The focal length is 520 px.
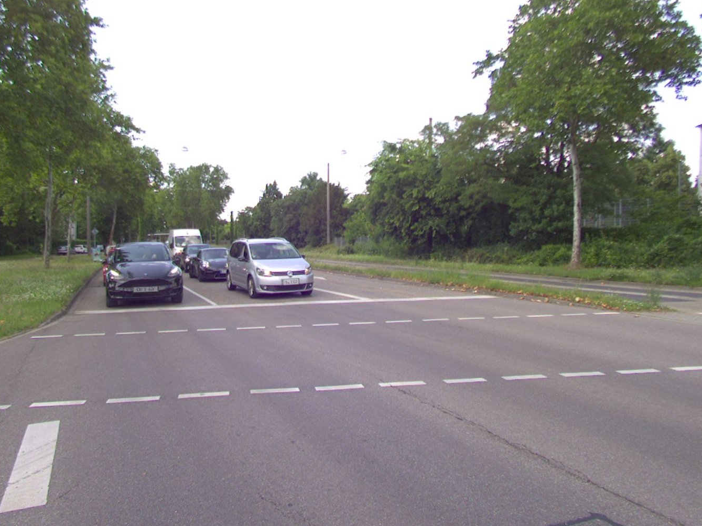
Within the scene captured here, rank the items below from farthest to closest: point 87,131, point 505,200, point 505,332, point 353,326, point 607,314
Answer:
1. point 505,200
2. point 87,131
3. point 607,314
4. point 353,326
5. point 505,332

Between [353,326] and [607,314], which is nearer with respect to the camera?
[353,326]

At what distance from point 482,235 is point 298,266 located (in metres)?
24.2

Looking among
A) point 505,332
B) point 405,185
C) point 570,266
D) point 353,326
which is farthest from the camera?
point 405,185

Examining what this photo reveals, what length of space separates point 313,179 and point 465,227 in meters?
41.8

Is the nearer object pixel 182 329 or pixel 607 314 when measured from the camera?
pixel 182 329

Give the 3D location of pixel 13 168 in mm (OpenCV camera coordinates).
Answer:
(-16131, -4407, 23334)

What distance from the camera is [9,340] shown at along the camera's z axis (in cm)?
832

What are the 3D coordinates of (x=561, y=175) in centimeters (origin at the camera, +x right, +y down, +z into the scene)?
(1251, -514, 3290)

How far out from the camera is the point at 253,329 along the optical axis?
9.20 metres

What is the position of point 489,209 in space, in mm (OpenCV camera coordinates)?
(9123, -3511, 36045)

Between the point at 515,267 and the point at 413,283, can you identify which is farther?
the point at 515,267

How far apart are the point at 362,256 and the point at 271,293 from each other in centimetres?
3414

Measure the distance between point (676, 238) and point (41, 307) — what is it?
86.2 ft

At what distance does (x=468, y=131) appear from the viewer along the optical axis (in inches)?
1211

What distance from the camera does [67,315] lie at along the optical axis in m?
11.6

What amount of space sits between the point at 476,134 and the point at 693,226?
11832 millimetres

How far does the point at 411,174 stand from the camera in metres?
34.1

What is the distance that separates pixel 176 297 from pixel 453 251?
84.0 feet

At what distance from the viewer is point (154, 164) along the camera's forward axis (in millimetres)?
43566

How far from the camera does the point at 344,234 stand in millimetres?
60018

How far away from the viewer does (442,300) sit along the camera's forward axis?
13.2m

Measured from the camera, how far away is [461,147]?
1195 inches
